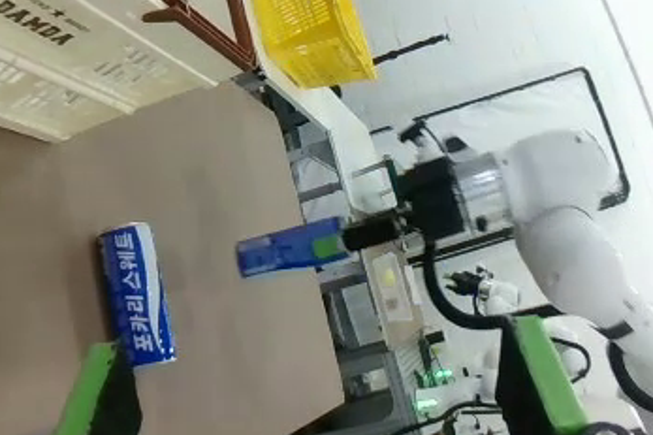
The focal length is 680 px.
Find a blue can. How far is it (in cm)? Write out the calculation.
Location: (128, 245)
Opposite edges: (122, 227), (150, 363)
Size in pixels = sqrt((150 - 122)^2 + (363 - 227)^2) = 139 px
True size: about 12.7 cm
Depth = focal length * true size / size in pixels = 680 * 12.7 / 139 = 62.1 cm
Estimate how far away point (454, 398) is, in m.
2.702
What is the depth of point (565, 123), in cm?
405.0
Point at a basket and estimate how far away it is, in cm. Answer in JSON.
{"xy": [311, 32], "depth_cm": 155.4}
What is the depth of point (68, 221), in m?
0.602
